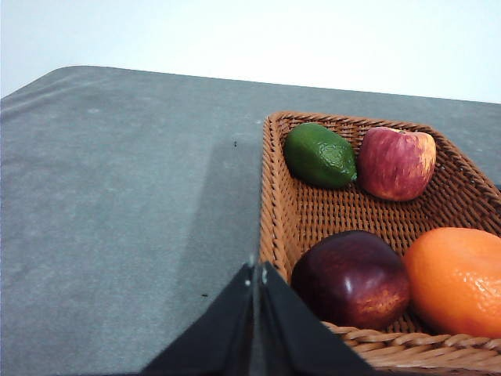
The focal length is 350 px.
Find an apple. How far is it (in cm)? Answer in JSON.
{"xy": [395, 160], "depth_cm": 32.4}
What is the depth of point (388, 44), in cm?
66.7
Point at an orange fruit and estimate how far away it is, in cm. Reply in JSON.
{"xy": [452, 262], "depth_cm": 21.1}
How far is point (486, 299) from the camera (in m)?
0.20
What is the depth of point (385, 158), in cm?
32.8
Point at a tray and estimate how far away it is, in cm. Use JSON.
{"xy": [301, 213], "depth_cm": 33.3}
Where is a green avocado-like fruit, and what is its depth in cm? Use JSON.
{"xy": [318, 156], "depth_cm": 34.6}
